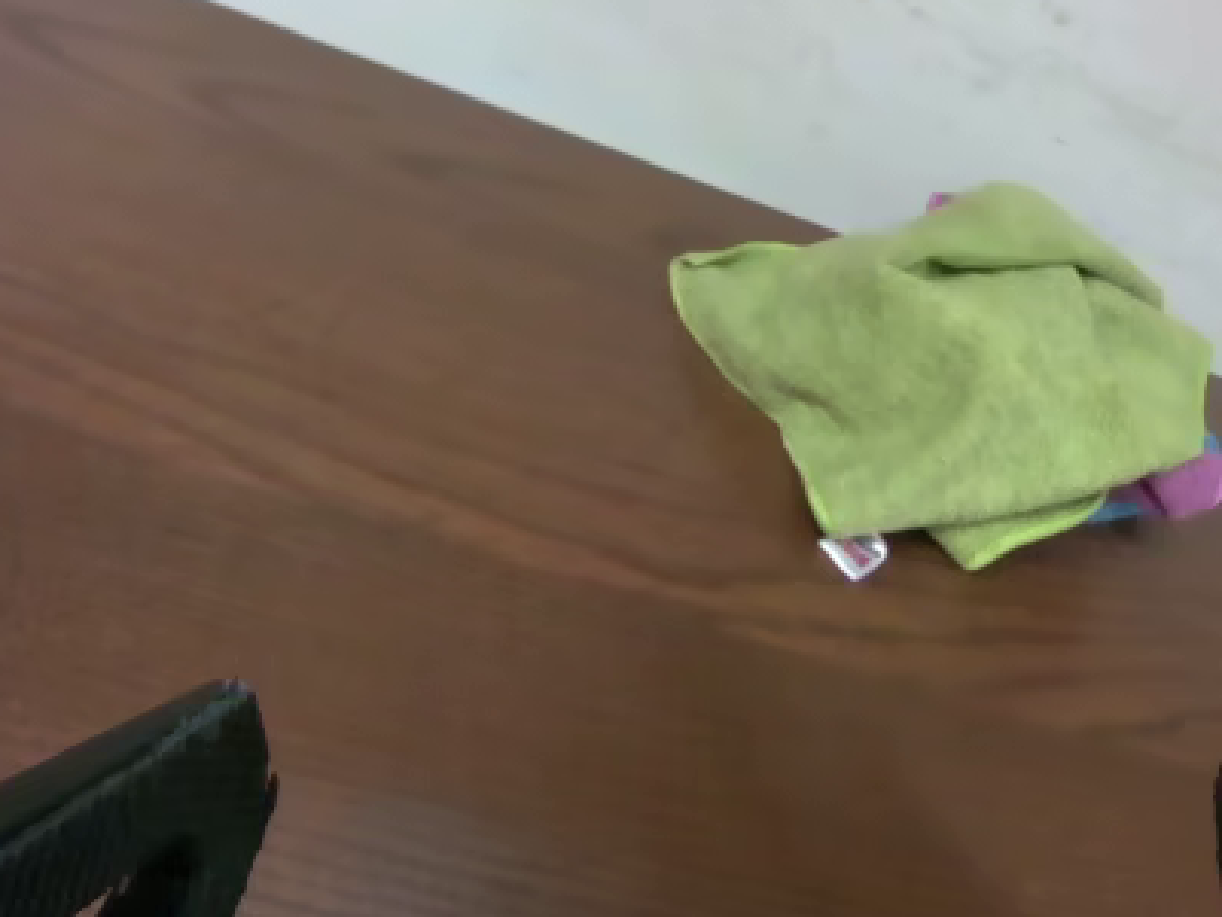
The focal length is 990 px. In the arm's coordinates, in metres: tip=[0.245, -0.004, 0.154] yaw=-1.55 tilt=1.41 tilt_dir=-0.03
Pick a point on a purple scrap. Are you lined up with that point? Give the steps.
Purple scrap: at (1186, 485)
Spot straight below the gripper: below the image
Offset right in the image ~ 0.272 m
Offset up in the image ~ 0.320 m
Image right, in the arm's axes = (cos(yaw), sin(yaw)) = (cos(-1.55), sin(-1.55)) = (0.021, -1.000)
Image up, in the arm's axes = (-sin(yaw), cos(yaw)) = (1.000, 0.021)
Move = offset right * image right + offset up * image up = 0.272 * (0.021, -1.000) + 0.320 * (1.000, 0.021) = (0.326, -0.265) m
Target = tip + move = (0.245, -0.004) + (0.326, -0.265) = (0.571, -0.269) m
Distance to move = sqrt(0.326**2 + (-0.265)**2) = 0.420 m
Lined up (within 0.02 m)? 0.420 >= 0.02, so no
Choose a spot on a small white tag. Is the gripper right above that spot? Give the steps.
Small white tag: at (842, 559)
Spot straight below the gripper: below the image
Offset right in the image ~ 0.092 m
Offset up in the image ~ 0.229 m
Image right, in the arm's axes = (cos(yaw), sin(yaw)) = (cos(-1.55), sin(-1.55)) = (0.021, -1.000)
Image up, in the arm's axes = (-sin(yaw), cos(yaw)) = (1.000, 0.021)
Move = offset right * image right + offset up * image up = 0.092 * (0.021, -1.000) + 0.229 * (1.000, 0.021) = (0.231, -0.087) m
Target = tip + move = (0.245, -0.004) + (0.231, -0.087) = (0.476, -0.091) m
Distance to move = sqrt(0.231**2 + (-0.087)**2) = 0.247 m
Lined up (within 0.02 m)? 0.247 >= 0.02, so no
